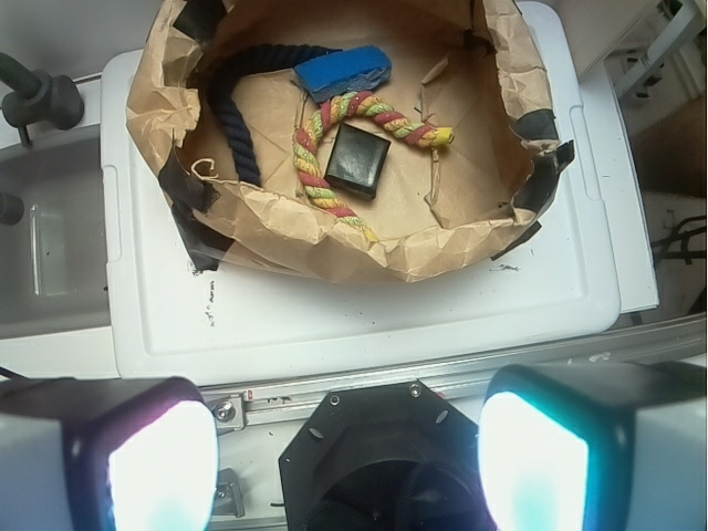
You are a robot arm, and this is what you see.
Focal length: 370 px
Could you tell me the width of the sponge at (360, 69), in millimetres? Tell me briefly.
To grasp the sponge at (360, 69), the gripper must open about 32 mm.
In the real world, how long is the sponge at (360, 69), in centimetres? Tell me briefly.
The maximum extent of the sponge at (360, 69) is roughly 7.5 cm.
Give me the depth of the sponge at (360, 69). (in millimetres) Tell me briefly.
The sponge at (360, 69) has a depth from the camera of 287 mm.
